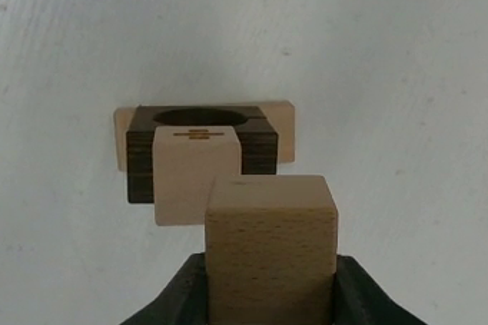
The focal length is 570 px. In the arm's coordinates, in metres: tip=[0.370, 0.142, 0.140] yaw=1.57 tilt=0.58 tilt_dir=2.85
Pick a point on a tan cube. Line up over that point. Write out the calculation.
Tan cube: at (271, 224)
Spot straight below the gripper: (275, 249)
Gap right in the image ≈ -0.004 m
Gap up in the image ≈ 0.016 m
Image right, in the arm's axes = (cos(yaw), sin(yaw)) = (cos(1.57), sin(1.57)) = (0.001, 1.000)
Image up, in the arm's axes = (-sin(yaw), cos(yaw)) = (-1.000, 0.001)
Move = gap right × image right + gap up × image up = -0.004 × (0.001, 1.000) + 0.016 × (-1.000, 0.001) = (-0.016, -0.004) m
Target = tip + move = (0.370, 0.142) + (-0.016, -0.004) = (0.354, 0.138) m
Distance to move = √((-0.016)² + (-0.004)²) = 0.016 m
Lined up before moving (within 0.02 m)? 0.016 < 0.02, so yes
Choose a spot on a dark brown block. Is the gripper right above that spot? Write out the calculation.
Dark brown block: at (258, 136)
Spot straight below the gripper: (275, 249)
Gap right in the image ≈ 0.008 m, after correcting for the viewing angle (in raw pixels, the point is left of the landing spot)
Gap up in the image ≈ 0.011 m
Image right, in the arm's axes = (cos(yaw), sin(yaw)) = (cos(1.57), sin(1.57)) = (0.001, 1.000)
Image up, in the arm's axes = (-sin(yaw), cos(yaw)) = (-1.000, 0.001)
Move = gap right × image right + gap up × image up = 0.008 × (0.001, 1.000) + 0.011 × (-1.000, 0.001) = (-0.011, 0.008) m
Target = tip + move = (0.370, 0.142) + (-0.011, 0.008) = (0.359, 0.150) m
Distance to move = √((-0.011)² + 0.008²) = 0.014 m
Lined up (within 0.02 m)? 0.014 < 0.02, so yes
